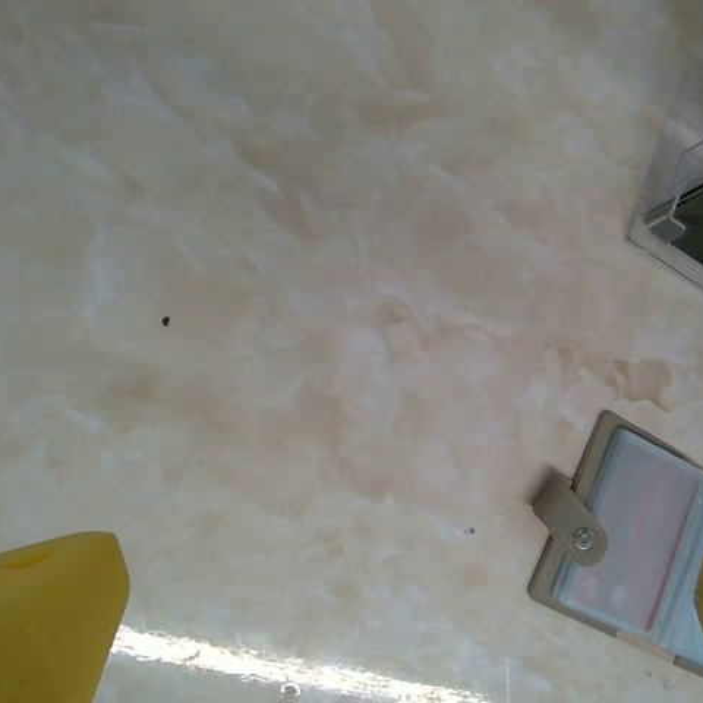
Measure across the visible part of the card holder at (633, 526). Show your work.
Real span ≈ 10.2 cm
Edge pixels: (606, 632), (700, 466)
Span in pixels = √((700 - 606)² + (632 - 466)²) = 191 px
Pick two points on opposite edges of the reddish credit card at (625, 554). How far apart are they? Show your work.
Real span ≈ 8.9 cm
Edge pixels: (607, 613), (660, 450)
Span in pixels = √((660 - 607)² + (613 - 450)²) = 171 px
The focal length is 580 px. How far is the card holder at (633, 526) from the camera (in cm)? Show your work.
Depth = focal length · real span / span in pixels = 580 · 10.2 / 191 = 31.0 cm
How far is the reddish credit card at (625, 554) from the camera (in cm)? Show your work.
Depth = focal length · real span / span in pixels = 580 · 8.9 / 171 = 30.2 cm
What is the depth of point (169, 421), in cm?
23.5
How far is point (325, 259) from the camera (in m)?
0.26
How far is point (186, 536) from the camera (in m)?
0.23
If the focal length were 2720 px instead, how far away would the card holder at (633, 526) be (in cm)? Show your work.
Depth = focal length · real span / span in pixels = 2720 · 10.2 / 191 = 145.3 cm
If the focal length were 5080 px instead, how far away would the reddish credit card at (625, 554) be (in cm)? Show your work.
Depth = focal length · real span / span in pixels = 5080 · 8.9 / 171 = 264.4 cm
